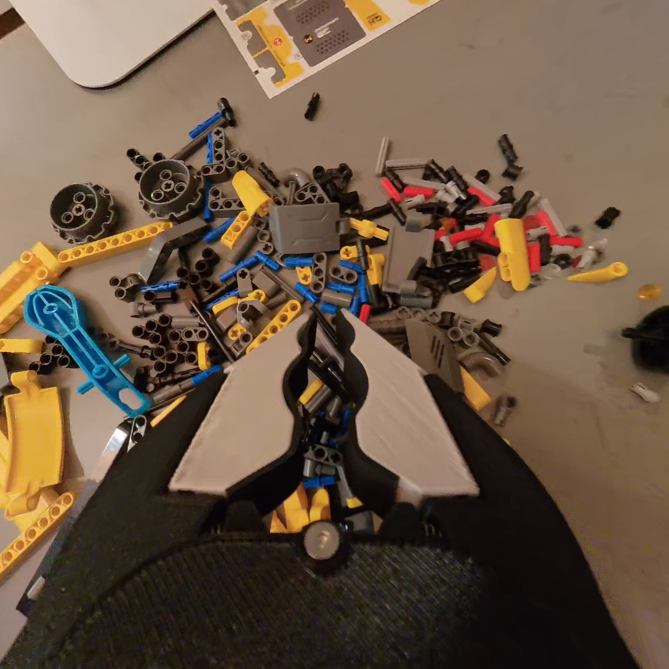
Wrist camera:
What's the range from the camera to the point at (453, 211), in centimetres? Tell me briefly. The estimated depth of the point at (453, 211) from the camera is 17.3 centimetres.
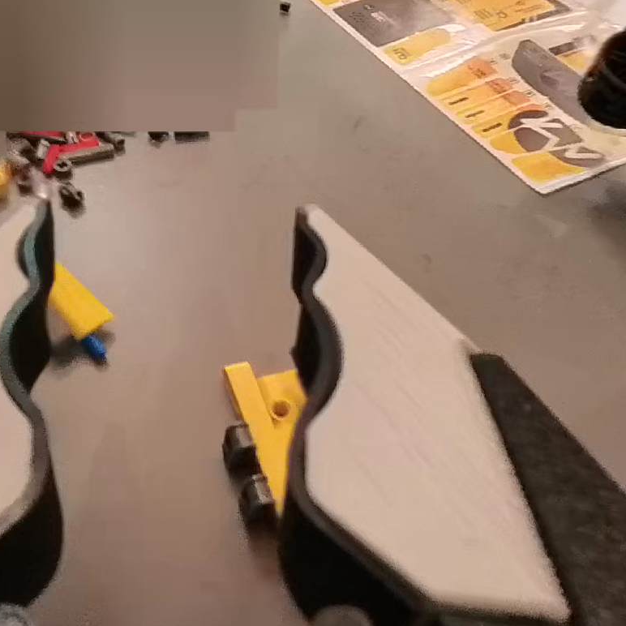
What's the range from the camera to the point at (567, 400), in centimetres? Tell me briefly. The estimated depth of the point at (567, 400) from the camera is 22.8 centimetres.
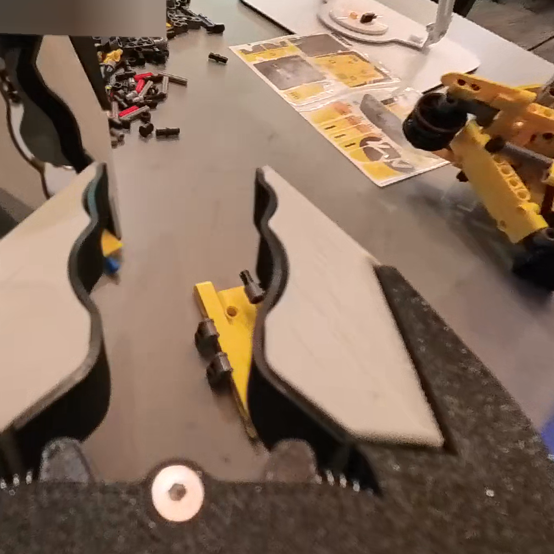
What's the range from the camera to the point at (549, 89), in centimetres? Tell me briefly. The estimated depth of the point at (549, 89) from the camera is 28.0 centimetres.
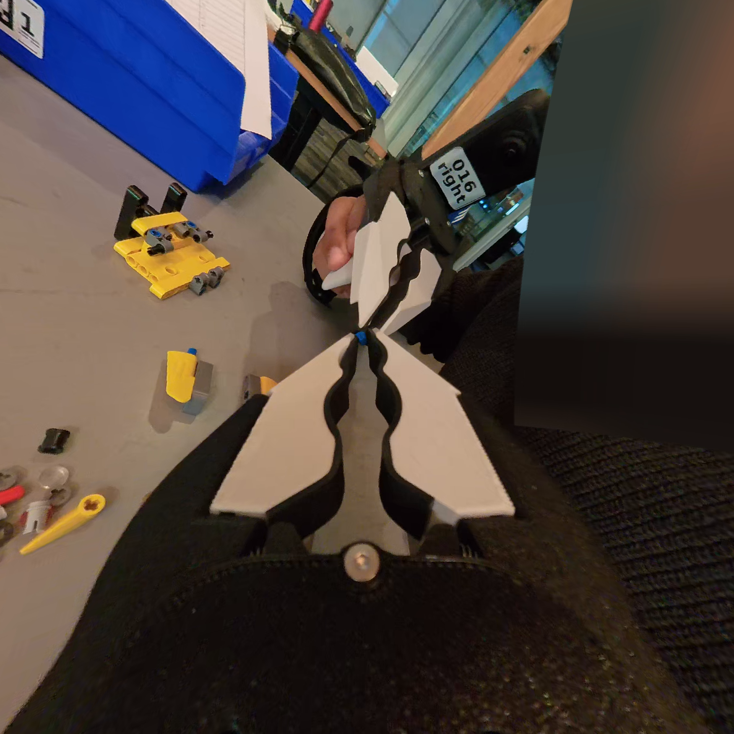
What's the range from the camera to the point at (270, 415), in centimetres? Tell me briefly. The estimated depth of the point at (270, 415) from the camera is 8.8 centimetres.
